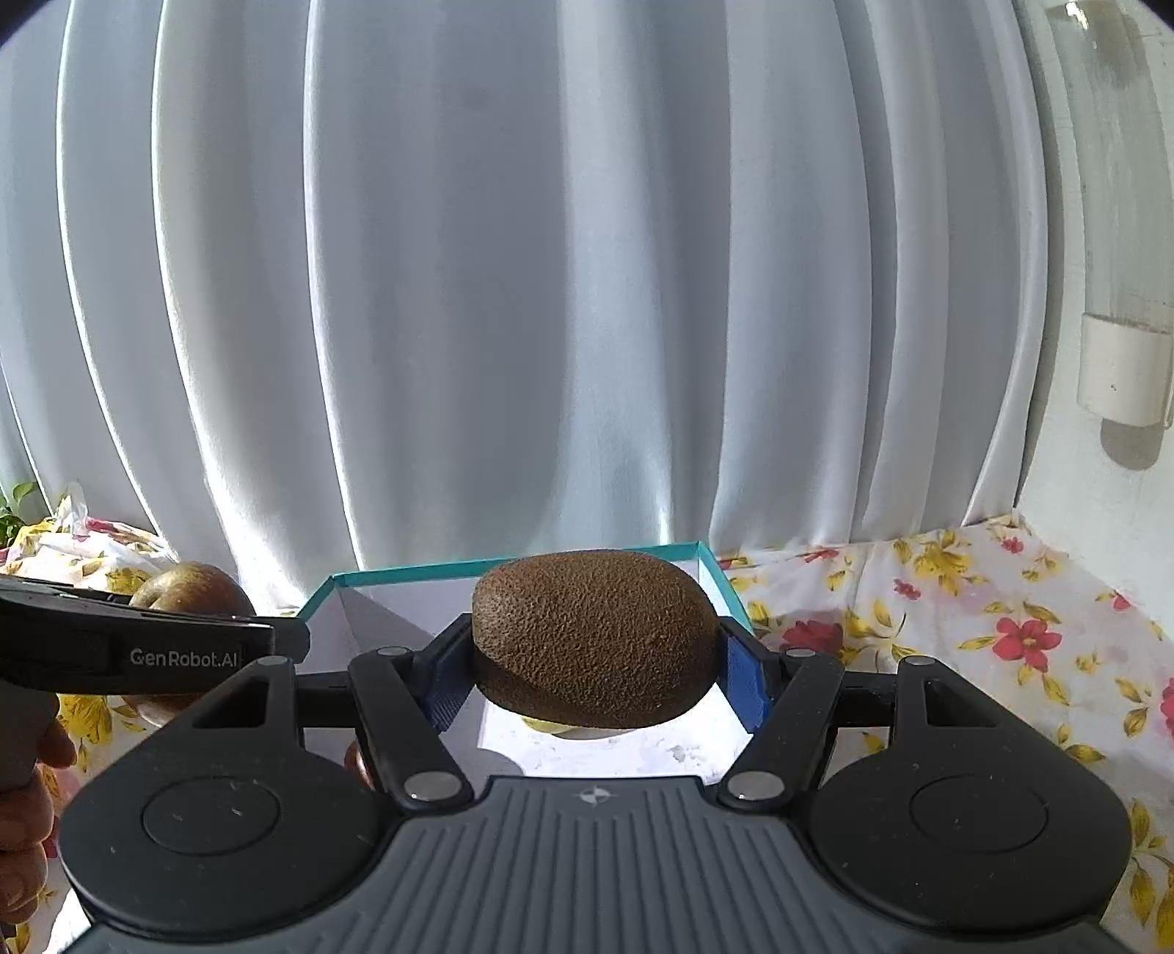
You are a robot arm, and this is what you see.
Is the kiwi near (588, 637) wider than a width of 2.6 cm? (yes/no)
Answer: Yes
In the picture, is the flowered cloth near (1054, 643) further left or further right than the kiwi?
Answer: right
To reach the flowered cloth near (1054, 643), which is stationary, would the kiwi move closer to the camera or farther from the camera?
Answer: farther
